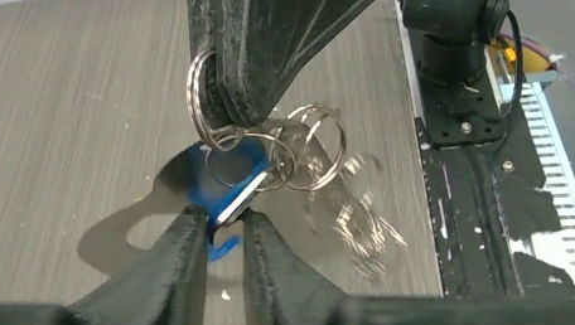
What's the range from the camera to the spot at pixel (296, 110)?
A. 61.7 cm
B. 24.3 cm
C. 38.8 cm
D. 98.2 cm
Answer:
A
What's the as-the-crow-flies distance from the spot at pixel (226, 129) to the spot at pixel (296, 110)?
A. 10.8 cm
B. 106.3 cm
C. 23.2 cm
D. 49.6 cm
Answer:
D
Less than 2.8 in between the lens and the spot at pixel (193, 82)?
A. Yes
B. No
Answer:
B
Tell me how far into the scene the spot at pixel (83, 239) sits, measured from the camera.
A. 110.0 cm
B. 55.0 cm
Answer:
B
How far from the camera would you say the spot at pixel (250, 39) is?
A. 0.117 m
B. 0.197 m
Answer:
A
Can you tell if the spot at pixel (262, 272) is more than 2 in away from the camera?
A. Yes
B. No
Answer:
A
